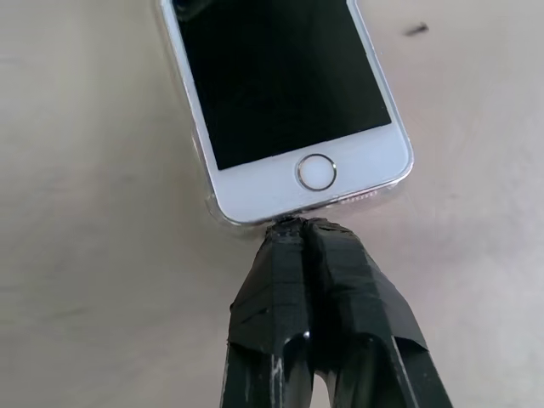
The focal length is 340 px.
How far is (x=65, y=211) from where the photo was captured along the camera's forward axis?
0.102 m

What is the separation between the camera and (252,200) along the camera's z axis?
9.5cm

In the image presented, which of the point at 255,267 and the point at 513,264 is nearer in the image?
the point at 255,267

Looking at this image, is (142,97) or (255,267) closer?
(255,267)

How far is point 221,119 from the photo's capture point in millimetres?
97

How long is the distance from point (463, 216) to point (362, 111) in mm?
50

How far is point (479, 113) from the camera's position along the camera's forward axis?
117mm

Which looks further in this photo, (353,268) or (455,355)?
(455,355)

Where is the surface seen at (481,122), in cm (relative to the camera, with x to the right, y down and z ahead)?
(7.5, -2.8, 11.6)

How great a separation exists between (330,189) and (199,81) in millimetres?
50

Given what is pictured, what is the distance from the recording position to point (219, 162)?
9.5 cm

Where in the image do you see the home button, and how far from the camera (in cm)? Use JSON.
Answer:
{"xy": [317, 172], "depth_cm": 9.8}

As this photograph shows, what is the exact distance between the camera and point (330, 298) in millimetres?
62

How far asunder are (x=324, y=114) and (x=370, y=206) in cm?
3.3

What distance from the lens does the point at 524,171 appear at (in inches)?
4.57

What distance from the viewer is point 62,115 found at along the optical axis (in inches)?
4.21

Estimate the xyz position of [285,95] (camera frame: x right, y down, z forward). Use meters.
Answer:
(0.005, -0.032, 0.101)

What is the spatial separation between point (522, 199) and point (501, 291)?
3.3 cm
